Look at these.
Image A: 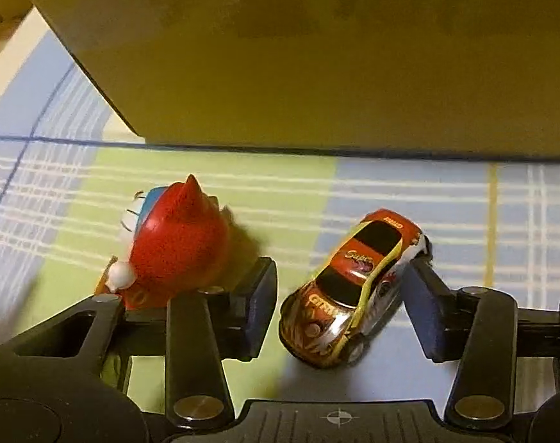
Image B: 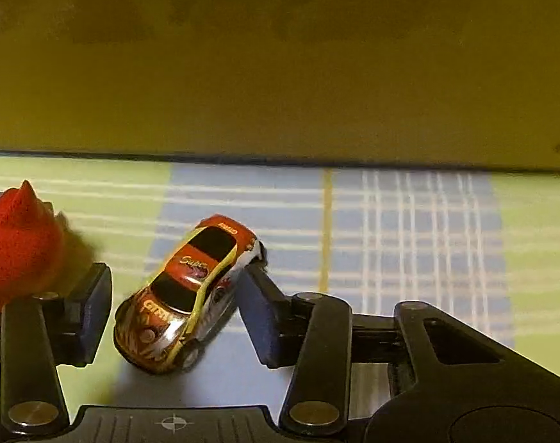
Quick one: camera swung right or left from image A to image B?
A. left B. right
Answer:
B
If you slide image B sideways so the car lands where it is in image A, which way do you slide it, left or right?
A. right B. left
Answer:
A
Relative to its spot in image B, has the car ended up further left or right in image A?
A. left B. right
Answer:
B
